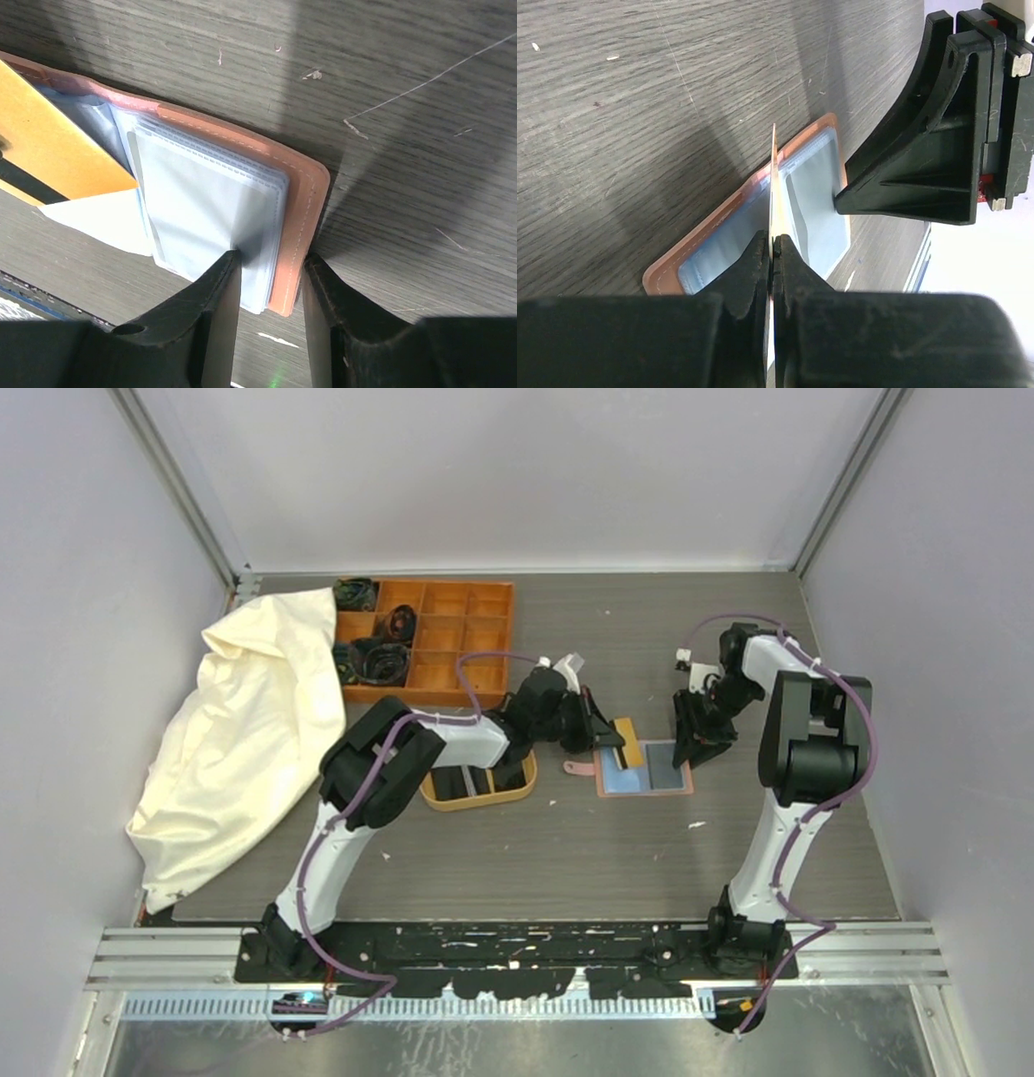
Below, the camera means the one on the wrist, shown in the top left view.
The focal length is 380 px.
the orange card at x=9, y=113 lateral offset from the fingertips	left by 7.7 centimetres
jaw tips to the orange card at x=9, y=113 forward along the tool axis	1.3 centimetres
